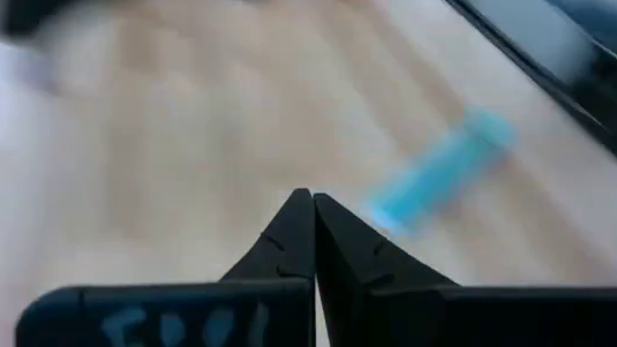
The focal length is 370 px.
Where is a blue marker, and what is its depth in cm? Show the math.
Pixel: (454, 161)
Endpoints: (425, 153), (455, 190)
Span in the image = √((455 - 425)² + (190 - 153)²) = 48 px
True span ≈ 3.0 cm
Distance from the camera = focal length × true span / span in the image = 370 × 3.0 / 48 = 23.1 cm
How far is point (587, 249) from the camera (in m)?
0.204
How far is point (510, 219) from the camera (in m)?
0.216
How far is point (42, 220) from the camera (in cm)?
22.3
